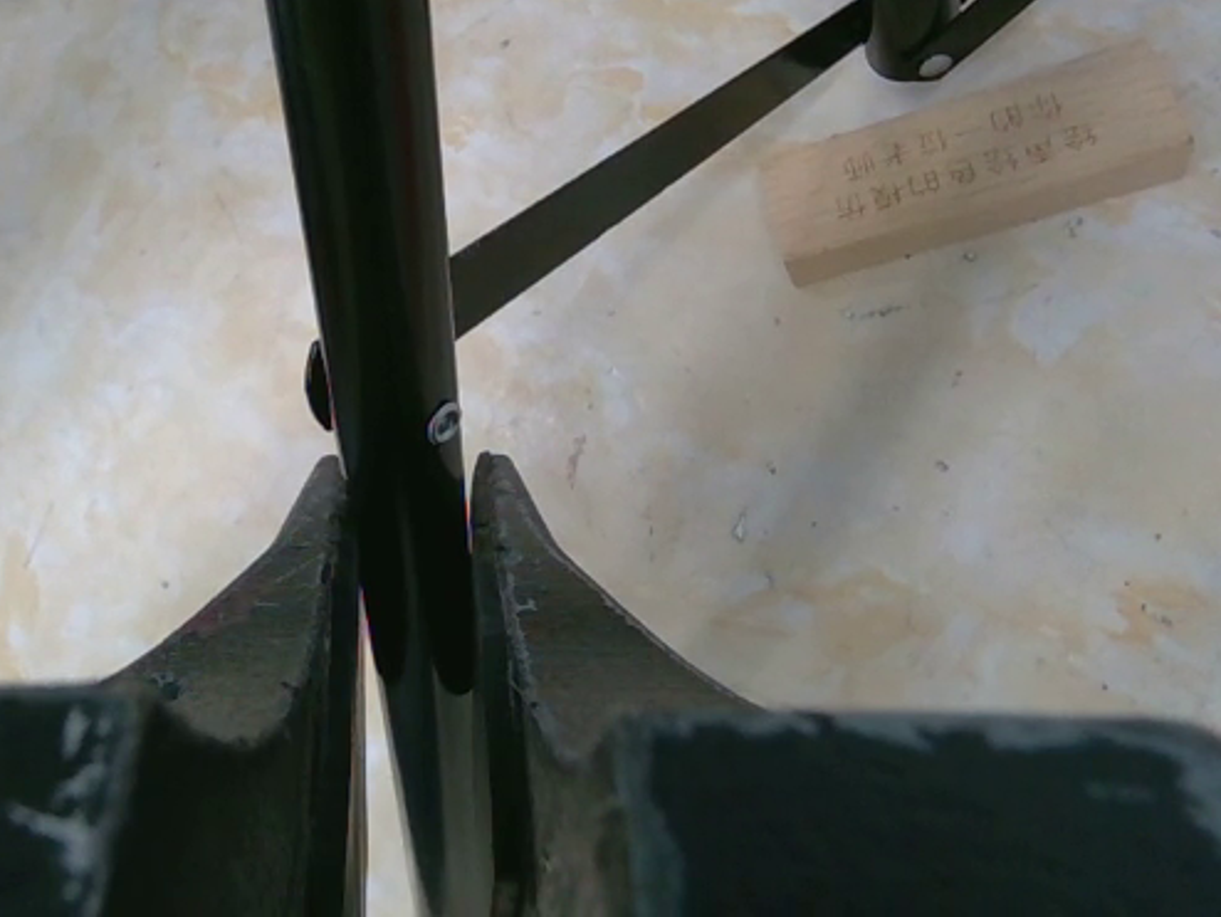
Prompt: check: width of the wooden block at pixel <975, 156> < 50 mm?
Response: yes

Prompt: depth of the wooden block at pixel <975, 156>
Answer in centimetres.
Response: 20.6 cm or so.

